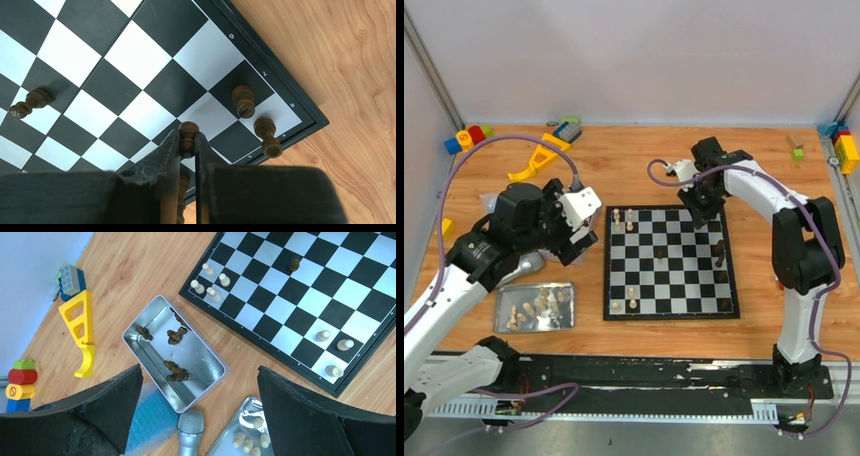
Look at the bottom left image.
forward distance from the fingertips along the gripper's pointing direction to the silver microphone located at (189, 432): 1.7 cm
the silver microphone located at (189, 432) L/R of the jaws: left
